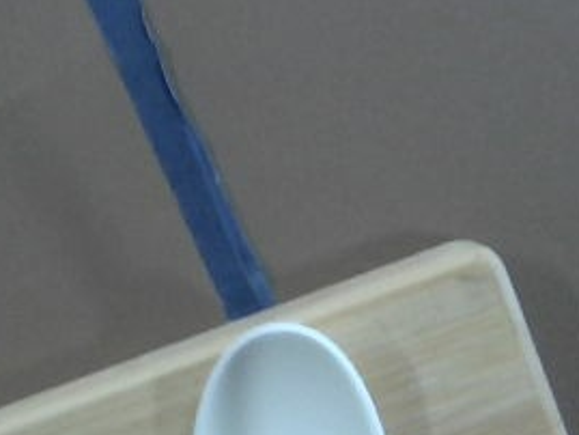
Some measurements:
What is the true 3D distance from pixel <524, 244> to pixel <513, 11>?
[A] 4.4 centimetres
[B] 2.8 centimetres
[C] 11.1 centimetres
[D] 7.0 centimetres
A
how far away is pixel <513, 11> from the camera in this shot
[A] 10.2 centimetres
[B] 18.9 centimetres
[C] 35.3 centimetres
B
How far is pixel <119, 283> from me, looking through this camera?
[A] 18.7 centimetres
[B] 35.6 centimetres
A
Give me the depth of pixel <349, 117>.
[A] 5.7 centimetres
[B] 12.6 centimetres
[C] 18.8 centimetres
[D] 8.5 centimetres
C
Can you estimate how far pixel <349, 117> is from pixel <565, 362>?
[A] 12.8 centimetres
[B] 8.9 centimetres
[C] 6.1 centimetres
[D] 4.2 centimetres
C
